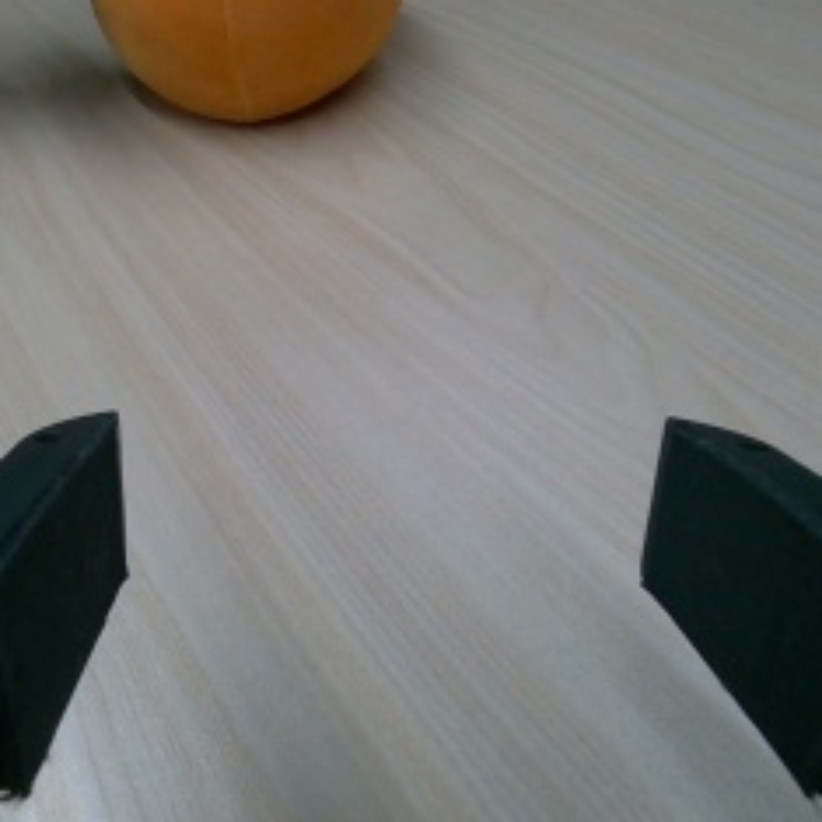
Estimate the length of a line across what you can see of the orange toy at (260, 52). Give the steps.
Actual size ≈ 10.0 cm
Opposite edges: (120, 52), (376, 52)
Size in the image = 376 - 120 = 256 px
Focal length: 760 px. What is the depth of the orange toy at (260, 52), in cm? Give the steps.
Distance from the camera = focal length · actual size / size in the image = 760 · 10.0 / 256 = 29.7 cm
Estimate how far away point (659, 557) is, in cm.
10.1
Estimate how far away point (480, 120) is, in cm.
30.7
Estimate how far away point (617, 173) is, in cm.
27.6
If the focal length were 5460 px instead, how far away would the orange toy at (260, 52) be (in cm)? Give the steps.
Distance from the camera = focal length · actual size / size in the image = 5460 · 10.0 / 256 = 213.3 cm
